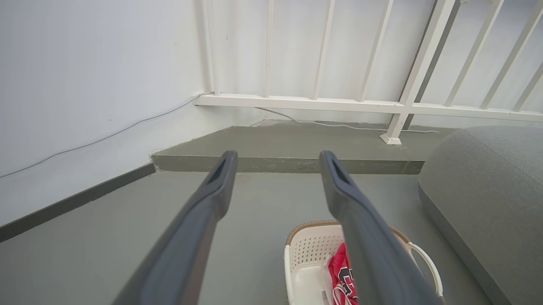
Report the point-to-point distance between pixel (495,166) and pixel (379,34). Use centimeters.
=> 50.9 centimeters
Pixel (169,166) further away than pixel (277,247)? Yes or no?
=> yes
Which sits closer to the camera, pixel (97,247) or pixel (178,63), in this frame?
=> pixel (97,247)
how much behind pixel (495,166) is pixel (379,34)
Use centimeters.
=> 24.1 centimeters
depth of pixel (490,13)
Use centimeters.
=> 66.7 centimeters
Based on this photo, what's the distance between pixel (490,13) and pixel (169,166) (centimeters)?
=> 128.4 centimeters
